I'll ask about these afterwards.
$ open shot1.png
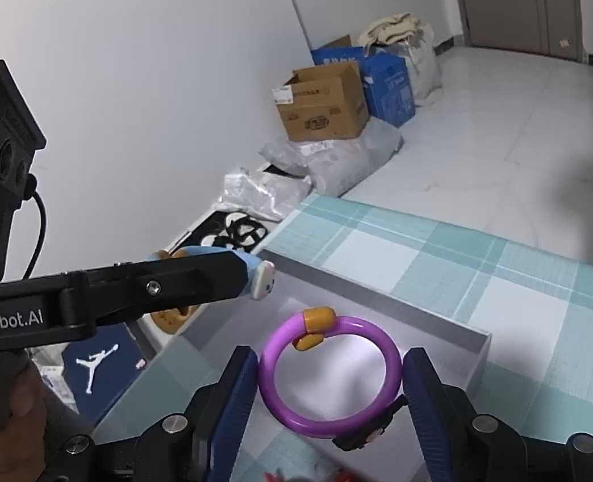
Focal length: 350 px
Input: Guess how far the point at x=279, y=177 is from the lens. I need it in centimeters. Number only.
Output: 114.3
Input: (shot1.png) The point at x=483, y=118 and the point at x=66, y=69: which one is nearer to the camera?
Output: point at x=66, y=69
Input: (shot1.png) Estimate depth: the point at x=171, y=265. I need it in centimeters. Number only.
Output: 11.5
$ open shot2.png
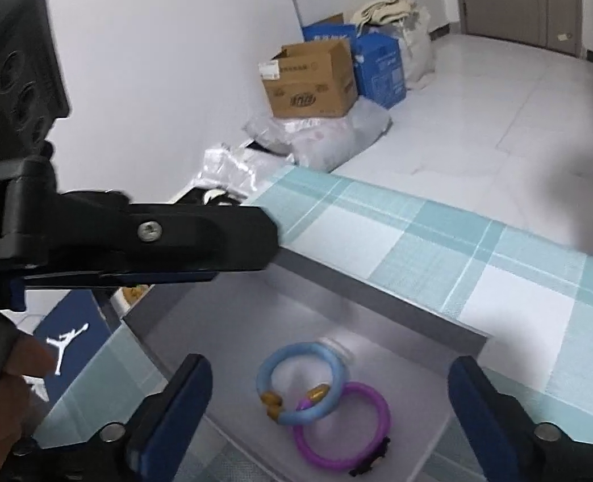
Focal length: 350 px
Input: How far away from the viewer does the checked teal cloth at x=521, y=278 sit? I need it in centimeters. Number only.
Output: 20.3
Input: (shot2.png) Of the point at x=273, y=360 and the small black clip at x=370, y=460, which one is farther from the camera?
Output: point at x=273, y=360
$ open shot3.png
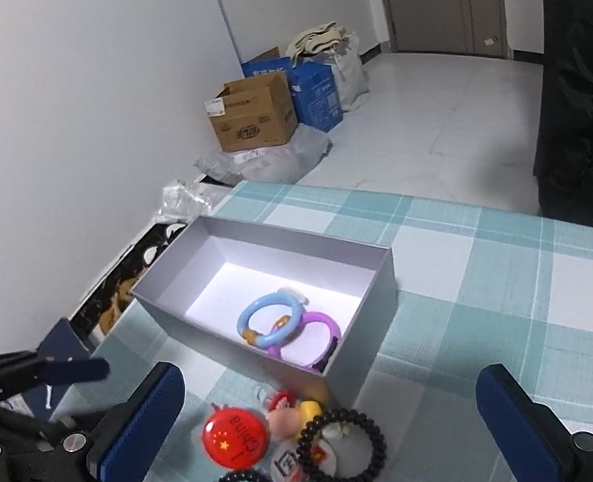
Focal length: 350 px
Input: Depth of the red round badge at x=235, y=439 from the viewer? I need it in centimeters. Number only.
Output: 19.4
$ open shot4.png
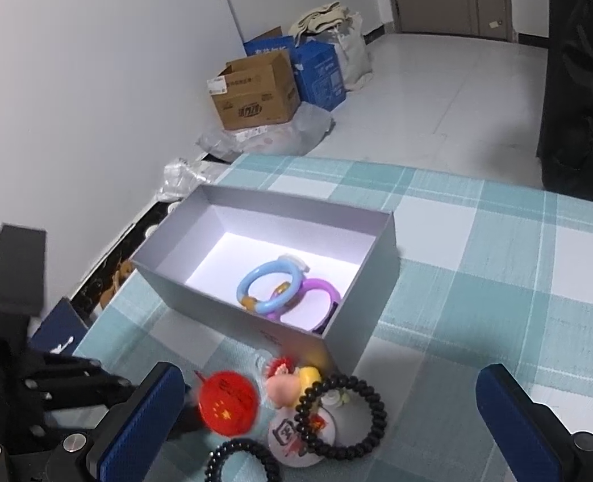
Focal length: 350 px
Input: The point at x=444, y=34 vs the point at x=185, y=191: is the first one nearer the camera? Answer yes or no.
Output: No
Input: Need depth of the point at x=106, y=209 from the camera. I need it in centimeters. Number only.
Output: 102.3
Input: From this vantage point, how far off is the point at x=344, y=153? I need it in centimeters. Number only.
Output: 116.5
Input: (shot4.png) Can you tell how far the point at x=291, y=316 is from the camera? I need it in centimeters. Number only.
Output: 25.1
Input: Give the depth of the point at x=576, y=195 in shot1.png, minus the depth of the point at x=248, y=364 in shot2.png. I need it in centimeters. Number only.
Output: 56.6
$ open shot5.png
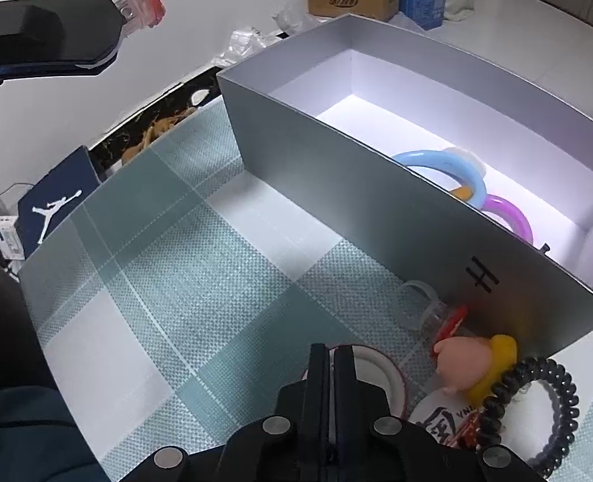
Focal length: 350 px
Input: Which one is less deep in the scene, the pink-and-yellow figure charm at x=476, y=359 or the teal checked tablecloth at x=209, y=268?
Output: pink-and-yellow figure charm
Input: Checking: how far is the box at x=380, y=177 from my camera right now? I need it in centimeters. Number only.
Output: 11.2
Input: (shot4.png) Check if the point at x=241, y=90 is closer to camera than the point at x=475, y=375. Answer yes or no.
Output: No
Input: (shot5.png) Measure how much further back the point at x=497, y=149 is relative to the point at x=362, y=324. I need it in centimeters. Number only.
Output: 2.6
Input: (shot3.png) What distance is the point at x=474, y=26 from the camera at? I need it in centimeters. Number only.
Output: 177.5
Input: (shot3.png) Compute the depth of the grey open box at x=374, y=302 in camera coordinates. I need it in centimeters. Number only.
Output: 20.4
